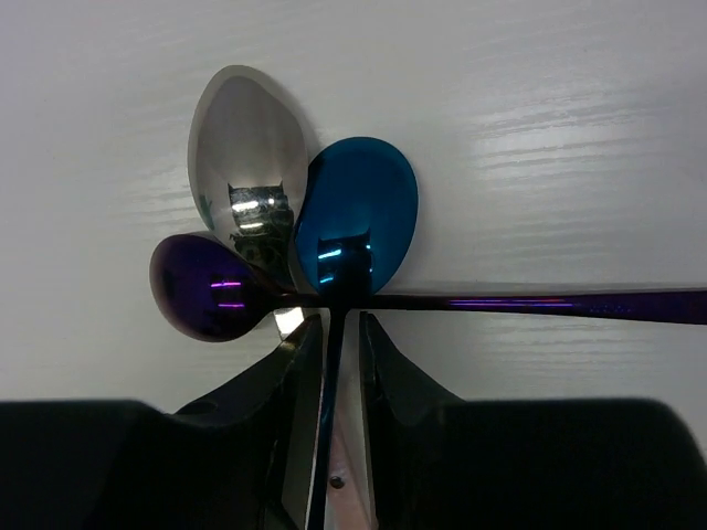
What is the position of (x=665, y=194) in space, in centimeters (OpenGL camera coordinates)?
(9.8, 2.3, -13.6)

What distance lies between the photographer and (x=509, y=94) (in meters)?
0.138

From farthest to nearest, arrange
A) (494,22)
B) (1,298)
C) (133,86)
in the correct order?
(1,298) → (133,86) → (494,22)

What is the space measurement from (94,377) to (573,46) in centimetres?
21.6

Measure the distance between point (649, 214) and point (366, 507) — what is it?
14.6cm

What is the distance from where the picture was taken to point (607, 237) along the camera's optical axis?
0.141 m

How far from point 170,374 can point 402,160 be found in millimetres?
124

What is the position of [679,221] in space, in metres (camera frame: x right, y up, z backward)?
(0.103, 0.015, -0.137)

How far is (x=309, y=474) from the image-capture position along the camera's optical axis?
0.387ft

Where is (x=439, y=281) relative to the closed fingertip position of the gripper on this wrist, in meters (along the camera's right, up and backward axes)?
(0.034, 0.015, -0.003)

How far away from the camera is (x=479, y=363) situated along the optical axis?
0.510 ft

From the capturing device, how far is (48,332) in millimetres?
181

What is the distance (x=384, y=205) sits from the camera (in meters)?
0.137

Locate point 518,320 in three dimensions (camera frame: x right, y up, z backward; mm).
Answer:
(56, -18, -151)

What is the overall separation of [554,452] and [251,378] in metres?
0.071

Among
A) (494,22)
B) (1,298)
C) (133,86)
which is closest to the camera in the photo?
(494,22)

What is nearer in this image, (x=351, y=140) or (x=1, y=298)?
(x=351, y=140)

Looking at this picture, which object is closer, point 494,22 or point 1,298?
point 494,22

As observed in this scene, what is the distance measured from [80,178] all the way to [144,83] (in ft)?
0.147

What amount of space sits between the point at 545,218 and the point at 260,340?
0.111 meters

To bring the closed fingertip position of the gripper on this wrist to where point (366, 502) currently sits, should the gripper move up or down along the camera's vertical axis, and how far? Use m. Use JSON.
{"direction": "down", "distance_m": 0.073}

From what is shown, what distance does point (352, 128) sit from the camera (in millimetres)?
147

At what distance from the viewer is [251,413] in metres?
0.068

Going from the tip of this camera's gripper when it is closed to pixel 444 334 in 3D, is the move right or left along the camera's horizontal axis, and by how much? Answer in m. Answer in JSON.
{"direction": "right", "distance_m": 0.037}

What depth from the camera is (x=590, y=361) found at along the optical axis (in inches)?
5.89

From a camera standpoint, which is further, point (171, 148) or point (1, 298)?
point (1, 298)

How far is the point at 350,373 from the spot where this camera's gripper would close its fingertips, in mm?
24
